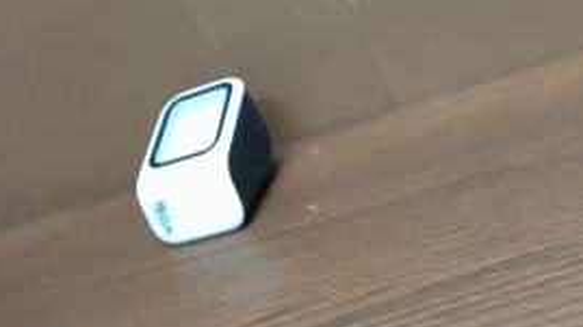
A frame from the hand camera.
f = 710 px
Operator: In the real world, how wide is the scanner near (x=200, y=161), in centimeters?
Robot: About 11.9cm.
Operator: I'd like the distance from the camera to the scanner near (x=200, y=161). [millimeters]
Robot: About 562mm.
